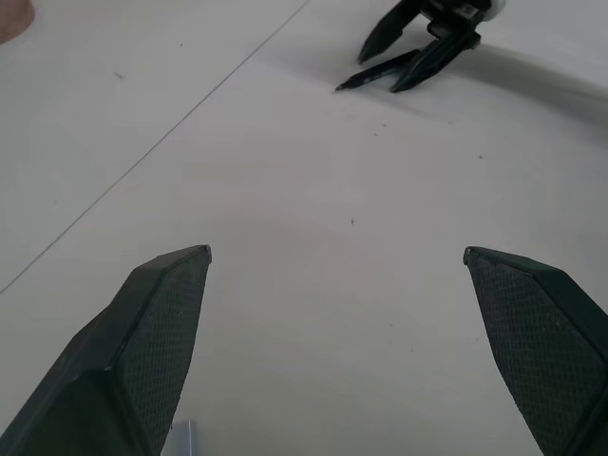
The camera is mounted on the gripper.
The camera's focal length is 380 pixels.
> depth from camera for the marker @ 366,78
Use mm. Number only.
330
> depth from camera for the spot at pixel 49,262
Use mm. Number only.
216
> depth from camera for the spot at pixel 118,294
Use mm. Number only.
70
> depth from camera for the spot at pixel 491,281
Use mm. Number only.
90
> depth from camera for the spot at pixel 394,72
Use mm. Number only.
342
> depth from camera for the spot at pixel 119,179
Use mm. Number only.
257
